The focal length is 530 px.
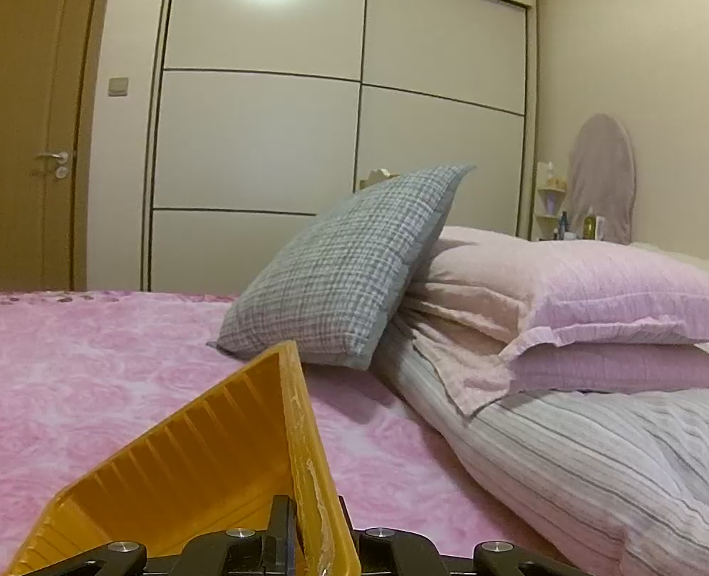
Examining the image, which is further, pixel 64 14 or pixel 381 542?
pixel 64 14

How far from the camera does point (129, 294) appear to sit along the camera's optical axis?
133.6 centimetres

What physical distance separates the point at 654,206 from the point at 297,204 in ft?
4.752

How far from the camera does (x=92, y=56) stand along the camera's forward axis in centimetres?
197.6

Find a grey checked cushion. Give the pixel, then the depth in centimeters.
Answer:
[351,265], 72.6 centimeters

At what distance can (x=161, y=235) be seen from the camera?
217.6 cm

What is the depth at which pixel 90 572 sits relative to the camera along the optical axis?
6.8 cm

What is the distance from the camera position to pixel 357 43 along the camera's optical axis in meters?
2.273

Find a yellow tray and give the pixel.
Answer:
(194,459)

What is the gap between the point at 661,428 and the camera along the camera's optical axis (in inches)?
14.77

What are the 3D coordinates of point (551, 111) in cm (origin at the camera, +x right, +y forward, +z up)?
(95.0, 236.9, 87.6)

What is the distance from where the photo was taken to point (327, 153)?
7.549ft

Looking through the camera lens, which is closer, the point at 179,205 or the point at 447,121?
the point at 179,205

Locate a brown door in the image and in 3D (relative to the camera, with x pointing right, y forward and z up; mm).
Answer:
(15, 122), at (-1434, 1923, 791)

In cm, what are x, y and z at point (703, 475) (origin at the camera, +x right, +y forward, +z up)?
(26.4, 31.8, -12.4)

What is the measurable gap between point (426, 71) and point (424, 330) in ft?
6.449

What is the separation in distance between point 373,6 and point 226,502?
245.5cm

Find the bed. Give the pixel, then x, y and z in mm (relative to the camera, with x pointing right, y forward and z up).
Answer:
[22, 401], at (-418, 571, -130)

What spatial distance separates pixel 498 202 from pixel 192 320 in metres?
1.833

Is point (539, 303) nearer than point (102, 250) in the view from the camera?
Yes

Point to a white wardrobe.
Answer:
(344, 101)

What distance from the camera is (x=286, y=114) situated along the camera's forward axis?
223.8 cm
